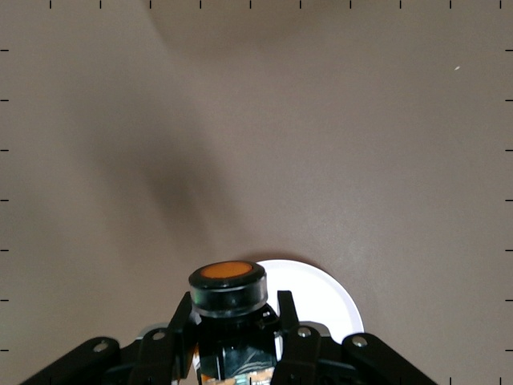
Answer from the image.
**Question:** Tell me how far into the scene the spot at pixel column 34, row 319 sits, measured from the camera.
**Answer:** Around 34.3 centimeters

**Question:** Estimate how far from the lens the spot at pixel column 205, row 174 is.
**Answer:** Around 33.9 centimeters

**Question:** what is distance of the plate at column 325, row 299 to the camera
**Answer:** Around 33.7 centimeters

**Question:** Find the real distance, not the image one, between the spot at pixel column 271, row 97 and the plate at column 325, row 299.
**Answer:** Around 22.7 centimeters

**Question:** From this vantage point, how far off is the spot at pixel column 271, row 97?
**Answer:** Around 33.6 centimeters

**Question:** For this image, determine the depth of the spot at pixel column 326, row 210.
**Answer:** Around 34.2 centimeters

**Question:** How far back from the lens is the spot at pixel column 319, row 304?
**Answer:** Around 33.8 centimeters

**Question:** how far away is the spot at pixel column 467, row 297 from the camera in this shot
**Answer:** Around 34.7 centimeters

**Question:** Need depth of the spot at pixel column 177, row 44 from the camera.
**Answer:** Around 33.2 centimeters

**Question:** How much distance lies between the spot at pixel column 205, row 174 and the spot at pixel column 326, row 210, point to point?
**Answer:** Around 13.8 centimeters

